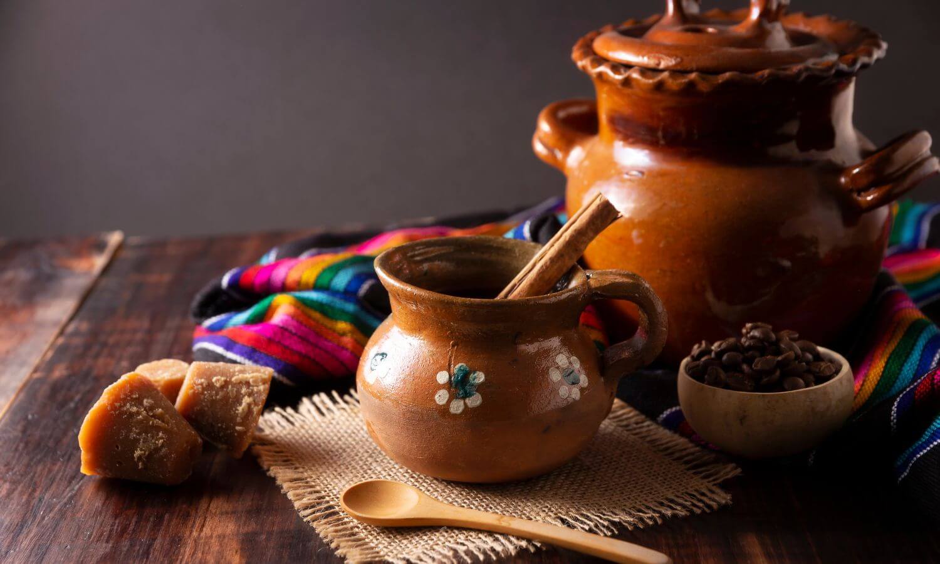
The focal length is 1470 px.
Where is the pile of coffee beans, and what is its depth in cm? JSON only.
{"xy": [761, 361], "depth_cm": 60.4}
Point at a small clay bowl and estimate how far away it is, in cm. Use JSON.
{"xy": [767, 413], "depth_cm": 59.9}
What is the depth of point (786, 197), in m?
0.65
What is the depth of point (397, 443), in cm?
58.9
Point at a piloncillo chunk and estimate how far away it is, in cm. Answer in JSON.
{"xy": [137, 435], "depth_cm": 60.1}
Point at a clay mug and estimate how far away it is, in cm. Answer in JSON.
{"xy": [492, 360], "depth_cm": 57.3}
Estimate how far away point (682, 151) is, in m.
0.67
